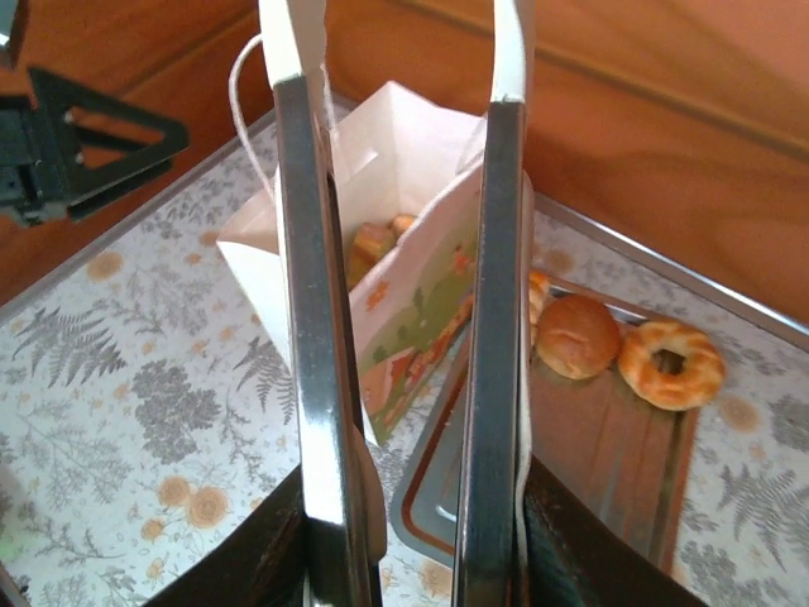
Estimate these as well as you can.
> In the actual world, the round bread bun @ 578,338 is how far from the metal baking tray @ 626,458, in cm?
~13.2cm
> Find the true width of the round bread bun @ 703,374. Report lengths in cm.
~10.2cm
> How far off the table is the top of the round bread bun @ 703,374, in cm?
~3.9cm
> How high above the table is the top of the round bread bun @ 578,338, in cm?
~4.9cm
